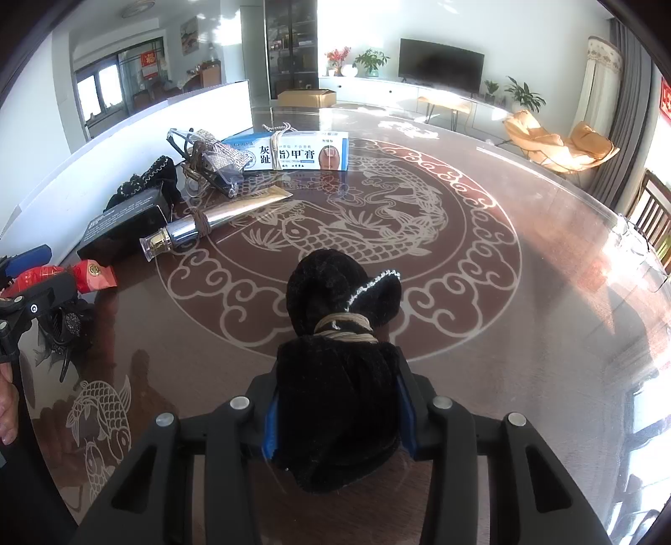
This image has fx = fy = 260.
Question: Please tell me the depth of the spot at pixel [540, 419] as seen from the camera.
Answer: I'd say 3.9 in.

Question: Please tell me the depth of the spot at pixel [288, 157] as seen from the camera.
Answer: I'd say 9.8 in.

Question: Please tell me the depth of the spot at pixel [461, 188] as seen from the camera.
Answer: I'd say 9.8 in.

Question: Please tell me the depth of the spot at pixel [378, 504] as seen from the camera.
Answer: I'd say 3.3 in.

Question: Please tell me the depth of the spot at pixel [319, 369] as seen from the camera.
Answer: I'd say 3.4 in.

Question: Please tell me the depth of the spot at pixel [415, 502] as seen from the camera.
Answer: I'd say 3.3 in.

